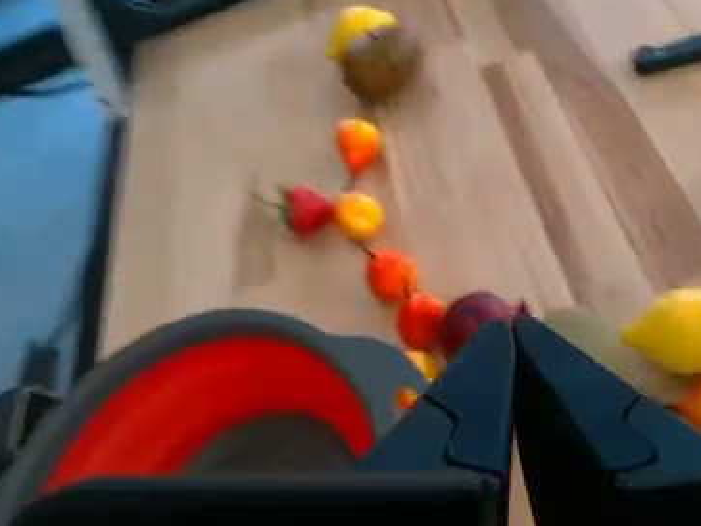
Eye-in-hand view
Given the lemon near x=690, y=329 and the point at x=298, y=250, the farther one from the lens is the point at x=298, y=250.
